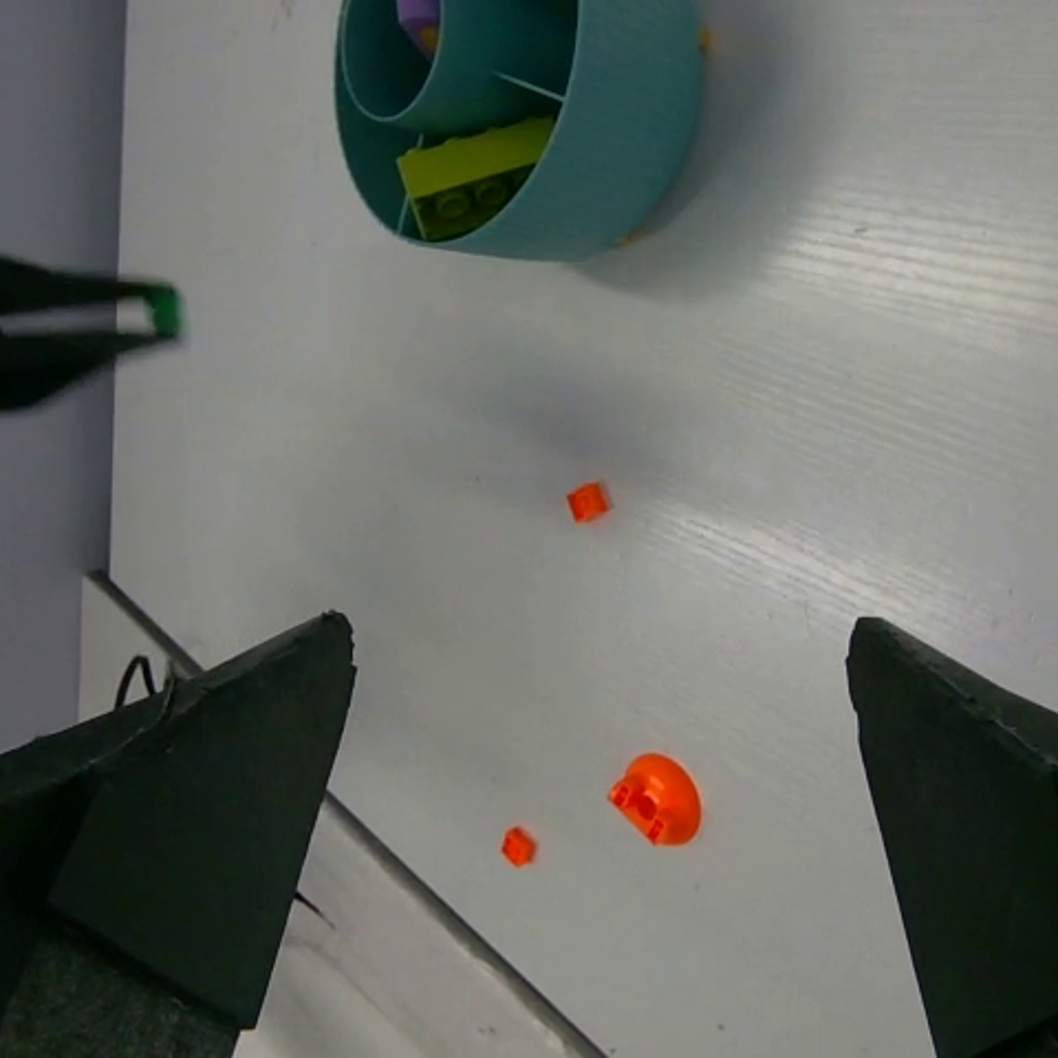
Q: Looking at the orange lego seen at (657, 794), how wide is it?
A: ~1.8 inches
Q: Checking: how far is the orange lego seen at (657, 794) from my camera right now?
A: ~16.7 inches
